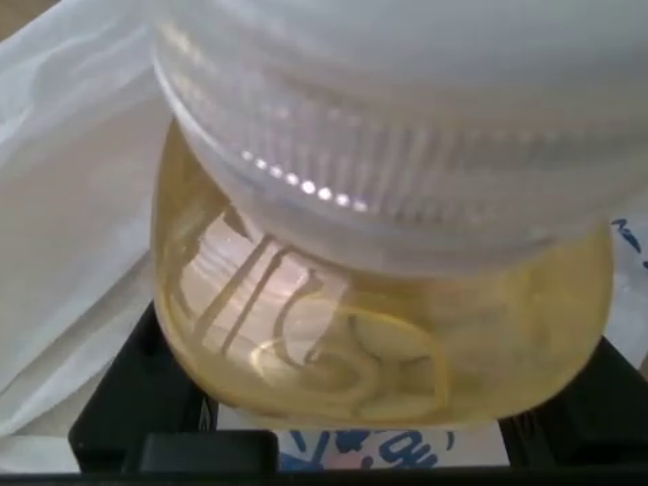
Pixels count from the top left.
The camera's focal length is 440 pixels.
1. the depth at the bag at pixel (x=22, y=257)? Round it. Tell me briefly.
Around 20 cm.
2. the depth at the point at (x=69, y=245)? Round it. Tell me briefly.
Around 21 cm.
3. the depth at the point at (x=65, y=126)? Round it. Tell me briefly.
Around 19 cm.
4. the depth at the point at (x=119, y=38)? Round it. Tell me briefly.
Around 18 cm.
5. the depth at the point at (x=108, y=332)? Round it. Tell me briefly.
Around 20 cm.
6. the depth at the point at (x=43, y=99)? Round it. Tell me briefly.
Around 18 cm.
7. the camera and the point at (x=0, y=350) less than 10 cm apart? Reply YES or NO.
NO
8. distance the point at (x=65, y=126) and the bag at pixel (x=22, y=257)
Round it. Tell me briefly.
About 7 cm apart.
